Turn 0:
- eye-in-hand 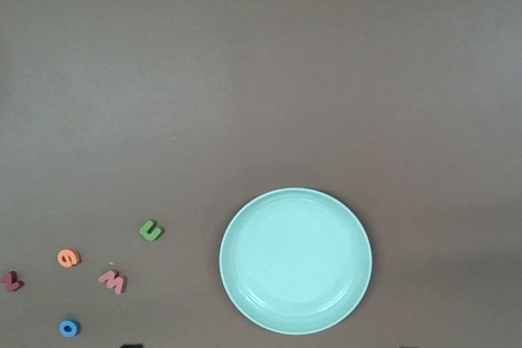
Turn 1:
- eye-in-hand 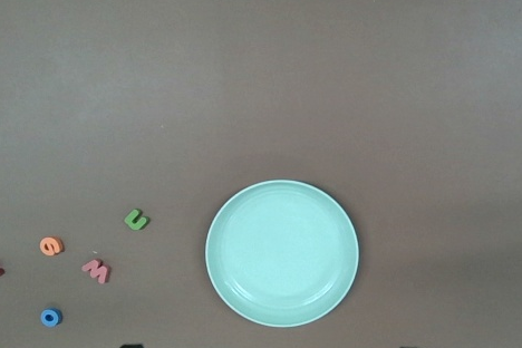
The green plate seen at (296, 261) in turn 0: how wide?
Looks like 201 mm.
